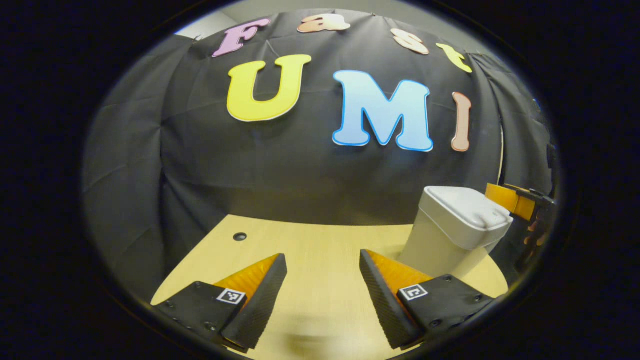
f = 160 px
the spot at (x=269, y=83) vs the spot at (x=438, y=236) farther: the spot at (x=269, y=83)
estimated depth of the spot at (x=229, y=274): 349 millimetres
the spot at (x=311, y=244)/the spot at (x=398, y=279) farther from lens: the spot at (x=311, y=244)
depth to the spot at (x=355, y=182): 569 millimetres
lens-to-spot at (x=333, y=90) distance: 470 millimetres
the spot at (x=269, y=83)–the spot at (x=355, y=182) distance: 526 millimetres
